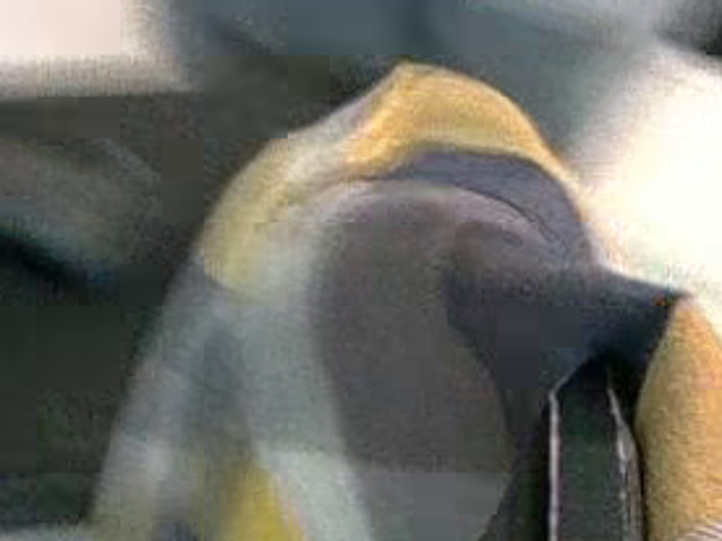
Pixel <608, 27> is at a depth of 934 millimetres.
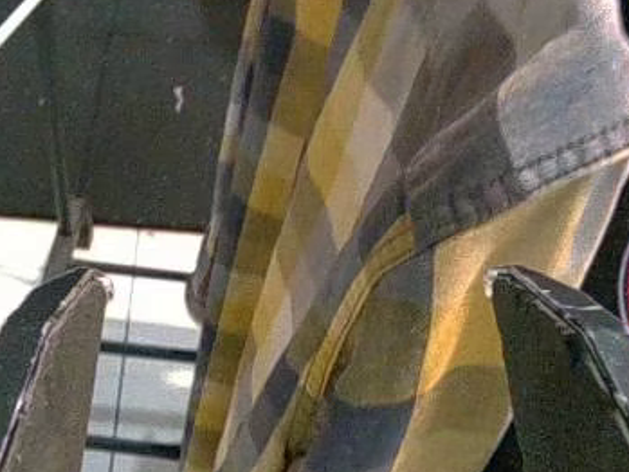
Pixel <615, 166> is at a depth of 149 millimetres.
